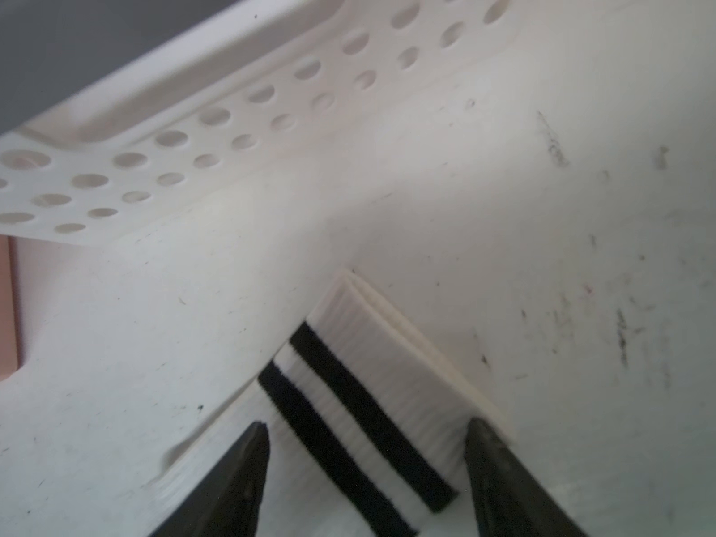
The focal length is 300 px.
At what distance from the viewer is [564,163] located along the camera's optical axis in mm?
102

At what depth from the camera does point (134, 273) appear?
132mm

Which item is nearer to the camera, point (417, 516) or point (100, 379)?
point (417, 516)

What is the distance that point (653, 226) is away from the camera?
0.094 meters

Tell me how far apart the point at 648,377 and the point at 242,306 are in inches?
5.45

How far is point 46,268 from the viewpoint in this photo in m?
0.142

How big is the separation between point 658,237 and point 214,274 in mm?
158

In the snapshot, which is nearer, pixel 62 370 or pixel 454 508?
pixel 454 508

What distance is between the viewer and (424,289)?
107 mm

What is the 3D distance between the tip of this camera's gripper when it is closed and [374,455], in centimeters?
1.3

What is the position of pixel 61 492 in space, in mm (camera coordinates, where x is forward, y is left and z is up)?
(127, 121, -86)

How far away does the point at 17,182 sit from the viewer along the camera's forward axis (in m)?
0.082

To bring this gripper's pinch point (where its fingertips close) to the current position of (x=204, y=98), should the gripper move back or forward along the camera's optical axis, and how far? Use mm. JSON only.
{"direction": "back", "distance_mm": 19}

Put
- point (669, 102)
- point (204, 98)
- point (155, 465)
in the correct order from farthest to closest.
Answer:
point (155, 465) → point (669, 102) → point (204, 98)

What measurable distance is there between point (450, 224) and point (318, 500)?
4.01 inches

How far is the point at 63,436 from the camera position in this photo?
5.11 inches

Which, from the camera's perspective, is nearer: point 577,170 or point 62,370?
point 577,170

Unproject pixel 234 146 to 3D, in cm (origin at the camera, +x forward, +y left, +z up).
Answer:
(10.3, 4.2, 3.9)

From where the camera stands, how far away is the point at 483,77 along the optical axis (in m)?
0.112

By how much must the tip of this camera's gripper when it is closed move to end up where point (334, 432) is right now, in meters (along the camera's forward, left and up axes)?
(0.012, 0.011, -0.004)

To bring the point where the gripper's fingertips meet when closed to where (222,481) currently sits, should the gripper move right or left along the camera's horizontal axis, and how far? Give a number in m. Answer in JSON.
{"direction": "left", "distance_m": 0.035}

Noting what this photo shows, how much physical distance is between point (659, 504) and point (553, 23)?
0.150 meters

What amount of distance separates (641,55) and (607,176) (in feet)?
0.140

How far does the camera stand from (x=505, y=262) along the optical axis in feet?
0.336

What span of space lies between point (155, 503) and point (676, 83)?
0.234 meters

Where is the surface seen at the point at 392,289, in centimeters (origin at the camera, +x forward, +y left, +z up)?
(10.9, -1.3, -0.7)

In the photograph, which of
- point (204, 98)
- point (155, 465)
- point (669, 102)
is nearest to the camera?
point (204, 98)
